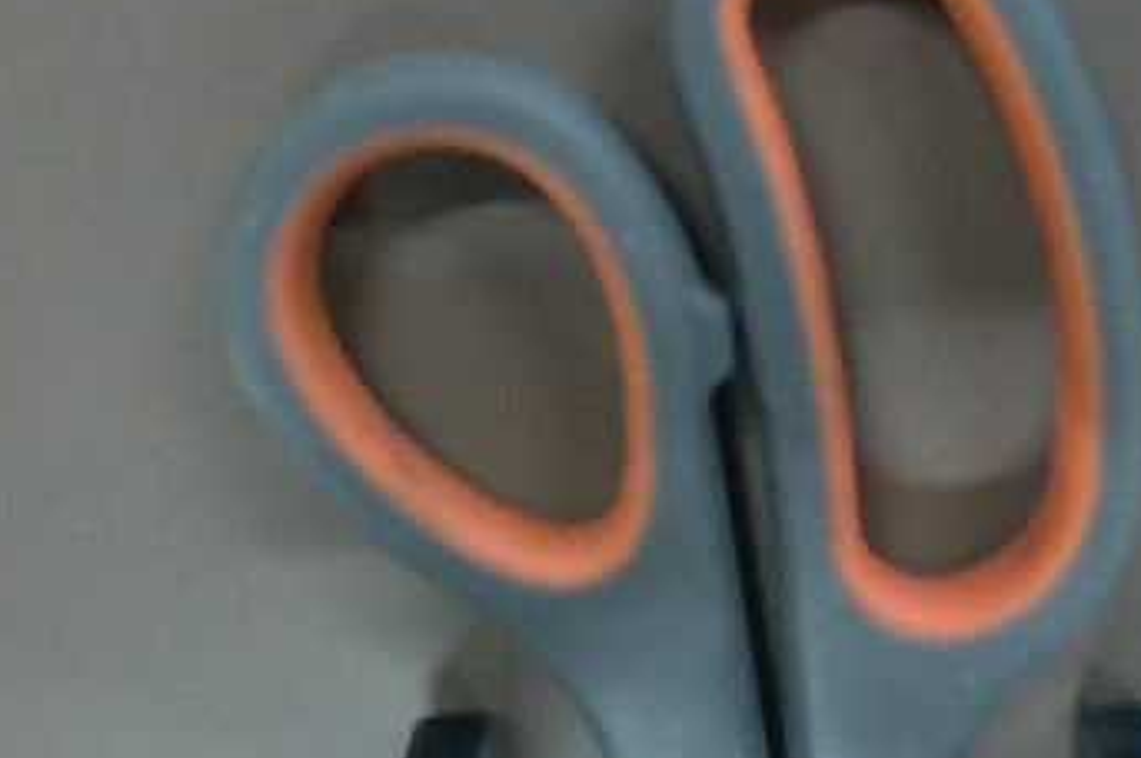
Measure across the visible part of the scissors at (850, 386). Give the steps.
True size ~ 6.8 cm
Opposite edges: (513, 630), (1125, 188)
Apparent size = sqrt((1125 - 513)**2 + (630 - 188)**2) = 755 px
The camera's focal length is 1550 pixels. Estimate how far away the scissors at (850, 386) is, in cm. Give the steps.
Depth = focal length * true size / apparent size = 1550 * 6.8 / 755 = 14.0 cm
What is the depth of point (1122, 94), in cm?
13.8
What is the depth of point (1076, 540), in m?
0.14
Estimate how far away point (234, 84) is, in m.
0.14
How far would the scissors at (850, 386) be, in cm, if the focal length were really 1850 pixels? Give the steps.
Depth = focal length * true size / apparent size = 1850 * 6.8 / 755 = 16.7 cm
